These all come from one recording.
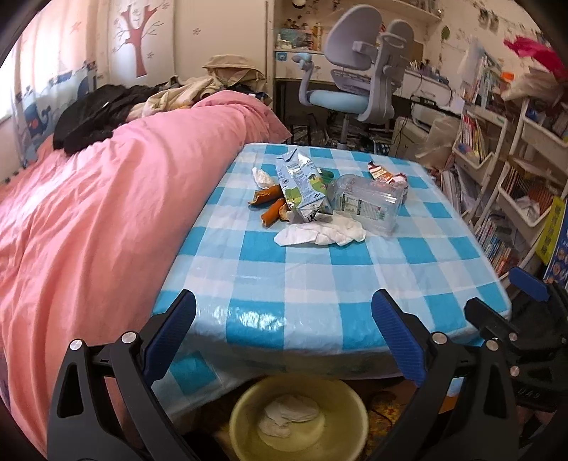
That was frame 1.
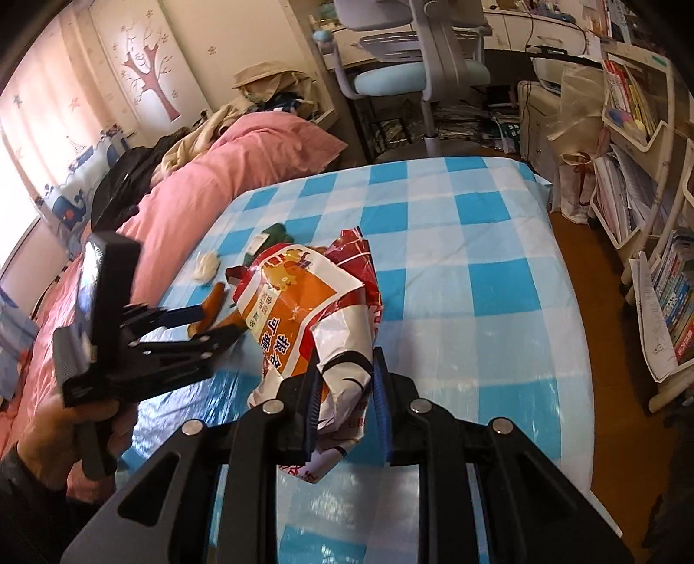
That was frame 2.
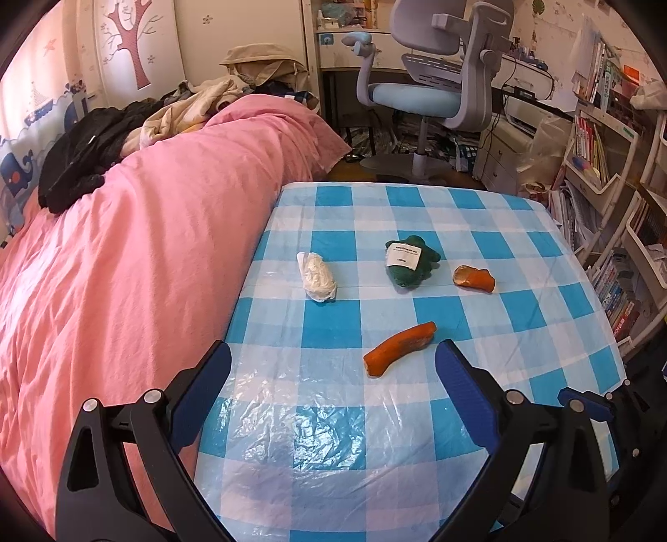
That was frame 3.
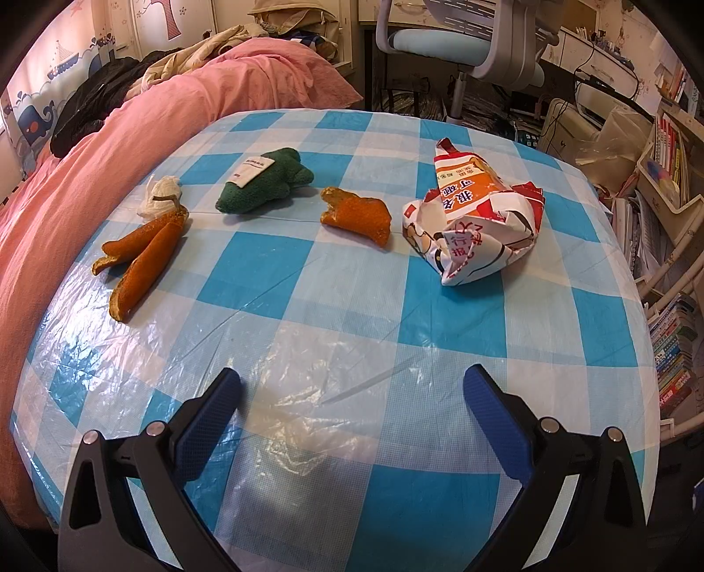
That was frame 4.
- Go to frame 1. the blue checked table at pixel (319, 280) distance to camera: 0.244 m
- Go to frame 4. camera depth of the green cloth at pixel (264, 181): 0.162 m
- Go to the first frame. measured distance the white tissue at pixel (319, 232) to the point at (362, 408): 0.298 m
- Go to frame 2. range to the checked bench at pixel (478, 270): 0.210 m
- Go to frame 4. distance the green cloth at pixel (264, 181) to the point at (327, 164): 0.067 m
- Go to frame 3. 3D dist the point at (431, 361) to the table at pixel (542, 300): 0.182 m
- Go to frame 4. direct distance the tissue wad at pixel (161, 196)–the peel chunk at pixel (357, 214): 0.173 m
